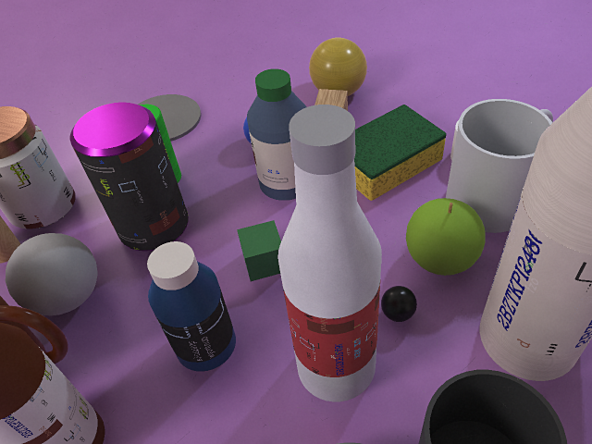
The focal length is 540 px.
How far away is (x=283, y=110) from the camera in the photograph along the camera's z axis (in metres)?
0.471

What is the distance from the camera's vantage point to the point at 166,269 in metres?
0.353

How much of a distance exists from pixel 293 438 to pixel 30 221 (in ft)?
1.054

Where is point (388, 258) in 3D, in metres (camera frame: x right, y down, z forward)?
(0.082, 0.032, 0.480)

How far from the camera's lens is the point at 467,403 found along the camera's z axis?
1.160 feet

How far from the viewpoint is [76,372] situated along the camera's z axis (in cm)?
43.3

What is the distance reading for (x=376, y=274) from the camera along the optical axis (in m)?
0.303

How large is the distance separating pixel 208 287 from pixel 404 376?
0.161 metres

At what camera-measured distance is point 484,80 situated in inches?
25.35

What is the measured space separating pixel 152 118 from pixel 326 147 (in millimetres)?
248

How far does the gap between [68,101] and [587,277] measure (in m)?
0.608

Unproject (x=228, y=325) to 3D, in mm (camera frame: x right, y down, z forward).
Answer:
(-50, 77, 411)

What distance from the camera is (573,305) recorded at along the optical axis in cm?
31.8

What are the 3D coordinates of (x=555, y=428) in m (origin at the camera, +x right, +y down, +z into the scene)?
(0.147, 0.117, 0.300)

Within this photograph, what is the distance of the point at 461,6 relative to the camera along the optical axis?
2.516 feet

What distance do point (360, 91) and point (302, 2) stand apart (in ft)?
0.784

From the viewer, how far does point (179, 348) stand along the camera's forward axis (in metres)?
0.400
